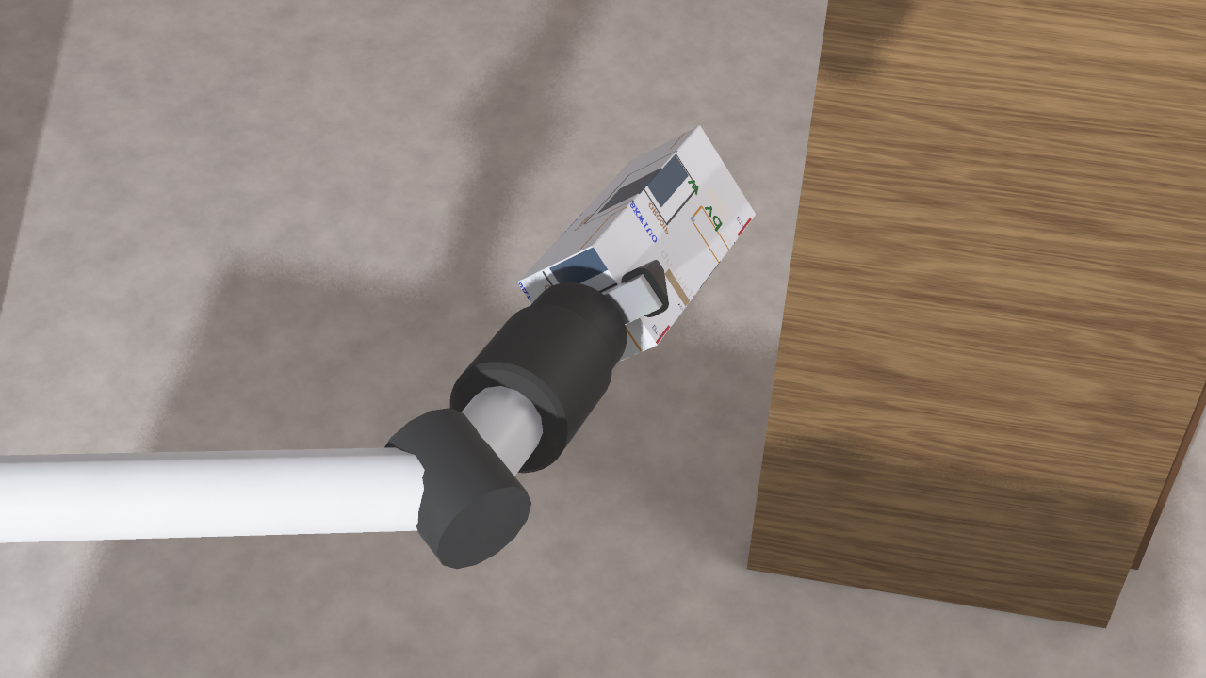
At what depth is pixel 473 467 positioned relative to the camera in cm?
96.5

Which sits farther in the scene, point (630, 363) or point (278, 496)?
point (630, 363)

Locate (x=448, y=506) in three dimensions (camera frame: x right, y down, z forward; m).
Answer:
(-0.077, 0.083, 0.955)

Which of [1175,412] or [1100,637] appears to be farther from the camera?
[1100,637]

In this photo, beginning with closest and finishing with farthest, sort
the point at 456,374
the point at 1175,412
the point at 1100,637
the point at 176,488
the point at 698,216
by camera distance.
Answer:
1. the point at 176,488
2. the point at 698,216
3. the point at 1175,412
4. the point at 1100,637
5. the point at 456,374

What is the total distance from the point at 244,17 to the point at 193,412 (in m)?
0.875

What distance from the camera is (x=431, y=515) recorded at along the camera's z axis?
3.153ft

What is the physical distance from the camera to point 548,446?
1.046 m

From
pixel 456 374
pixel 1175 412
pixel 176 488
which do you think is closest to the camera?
pixel 176 488

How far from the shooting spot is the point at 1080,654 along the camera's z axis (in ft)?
8.120

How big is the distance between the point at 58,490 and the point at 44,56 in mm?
2431

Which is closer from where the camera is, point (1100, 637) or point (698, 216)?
point (698, 216)

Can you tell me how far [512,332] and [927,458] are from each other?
1327 millimetres

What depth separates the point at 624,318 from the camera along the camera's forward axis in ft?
3.700

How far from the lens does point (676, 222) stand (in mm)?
1215

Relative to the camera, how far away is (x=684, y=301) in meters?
1.190

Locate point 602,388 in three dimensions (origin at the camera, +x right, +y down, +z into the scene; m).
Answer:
(0.000, 0.028, 1.087)

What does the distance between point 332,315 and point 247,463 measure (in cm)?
189.4

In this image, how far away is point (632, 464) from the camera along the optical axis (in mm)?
2662

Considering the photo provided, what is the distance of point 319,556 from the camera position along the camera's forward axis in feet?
8.353

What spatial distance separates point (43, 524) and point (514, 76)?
2334 millimetres

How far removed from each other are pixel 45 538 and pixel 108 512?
34 millimetres

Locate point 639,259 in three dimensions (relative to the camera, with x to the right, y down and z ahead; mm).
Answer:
(22, -48, 1168)
